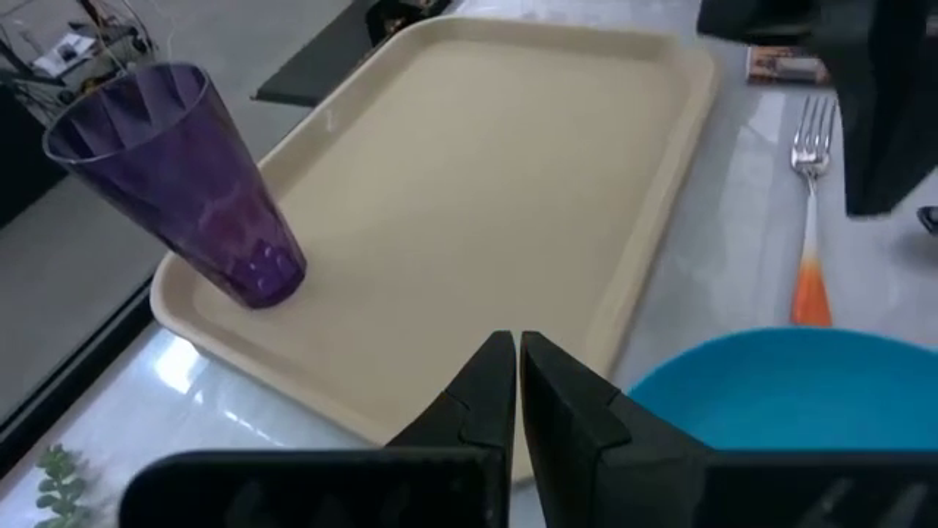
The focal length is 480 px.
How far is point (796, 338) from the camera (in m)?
0.260
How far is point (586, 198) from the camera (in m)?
0.389
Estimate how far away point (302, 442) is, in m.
0.311
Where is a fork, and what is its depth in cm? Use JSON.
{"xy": [815, 125], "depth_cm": 38.7}
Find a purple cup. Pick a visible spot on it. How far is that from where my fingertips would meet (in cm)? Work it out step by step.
Where the fingertips would meet: at (517, 350), depth ≈ 11.0 cm
Purple cup: at (135, 125), depth ≈ 30.1 cm
Forward = object depth − fingertip depth = 30.1 − 11.0 = 19.1 cm
Right of the fingertips ≈ -22.7 cm
Down from the fingertips ≈ -11.0 cm
Distance = √(forward² + right² + down²) = √(19.1² + (-22.7)² + (-11.0)²) = 31.6 cm
